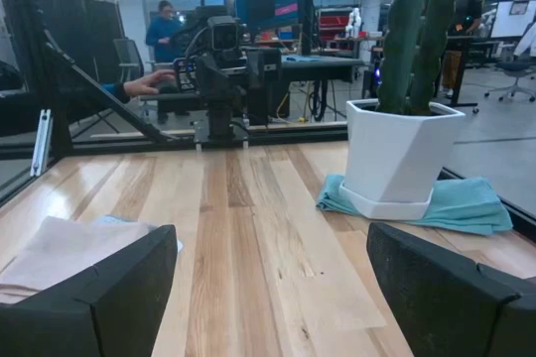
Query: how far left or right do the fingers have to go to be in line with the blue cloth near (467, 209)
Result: 272 millimetres right
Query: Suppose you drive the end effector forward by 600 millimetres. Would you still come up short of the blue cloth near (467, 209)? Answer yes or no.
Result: no
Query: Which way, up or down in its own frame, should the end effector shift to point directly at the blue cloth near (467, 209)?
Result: down
